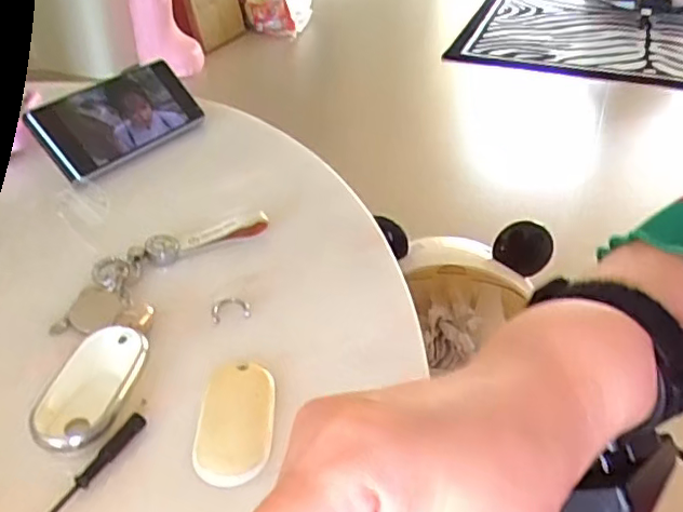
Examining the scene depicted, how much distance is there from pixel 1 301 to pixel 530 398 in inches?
14.24

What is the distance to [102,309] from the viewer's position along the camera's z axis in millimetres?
401

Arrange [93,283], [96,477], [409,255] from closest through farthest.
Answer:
[96,477] < [93,283] < [409,255]

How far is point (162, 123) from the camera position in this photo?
600mm

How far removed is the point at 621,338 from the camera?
0.22 meters

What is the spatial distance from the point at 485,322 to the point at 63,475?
51.3 centimetres

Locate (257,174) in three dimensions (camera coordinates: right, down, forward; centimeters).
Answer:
(-7.7, -7.5, 57.1)

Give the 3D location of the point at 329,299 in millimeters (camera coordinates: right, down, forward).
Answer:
(-9, 30, 430)

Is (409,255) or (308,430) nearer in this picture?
(308,430)

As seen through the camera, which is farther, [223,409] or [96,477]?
[223,409]

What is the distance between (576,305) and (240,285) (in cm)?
25.0

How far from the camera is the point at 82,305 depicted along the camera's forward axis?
15.92 inches

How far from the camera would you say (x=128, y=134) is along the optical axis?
0.57 meters

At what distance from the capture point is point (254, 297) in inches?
16.55

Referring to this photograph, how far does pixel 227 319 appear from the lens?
1.313ft

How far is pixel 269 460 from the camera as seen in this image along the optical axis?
31.4 cm

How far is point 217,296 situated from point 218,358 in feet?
0.20

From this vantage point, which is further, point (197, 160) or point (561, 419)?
point (197, 160)

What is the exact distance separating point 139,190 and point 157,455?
0.26m

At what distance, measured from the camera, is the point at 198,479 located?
1.002 ft

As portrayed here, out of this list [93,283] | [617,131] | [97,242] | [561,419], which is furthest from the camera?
[617,131]

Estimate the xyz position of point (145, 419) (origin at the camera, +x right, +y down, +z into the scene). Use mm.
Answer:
(-104, 87, 331)

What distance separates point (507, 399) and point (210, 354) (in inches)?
8.90
